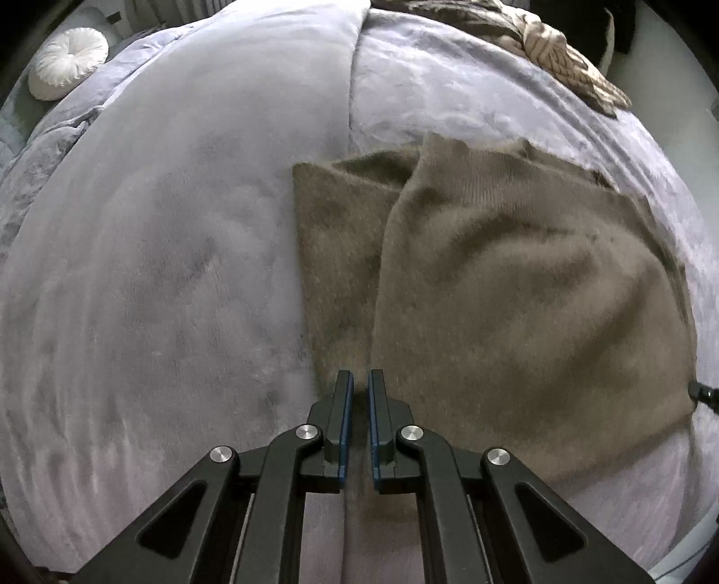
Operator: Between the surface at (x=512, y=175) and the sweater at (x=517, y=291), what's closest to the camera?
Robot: The sweater at (x=517, y=291)
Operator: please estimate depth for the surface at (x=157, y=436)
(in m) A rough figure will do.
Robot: 0.12 meters
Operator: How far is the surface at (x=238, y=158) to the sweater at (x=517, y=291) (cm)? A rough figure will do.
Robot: 22 centimeters
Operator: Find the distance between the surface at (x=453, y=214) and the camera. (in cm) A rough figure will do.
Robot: 16 centimeters
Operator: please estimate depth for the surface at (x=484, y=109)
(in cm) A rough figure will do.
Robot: 23 centimeters
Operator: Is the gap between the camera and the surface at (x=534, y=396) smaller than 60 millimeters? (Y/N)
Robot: N
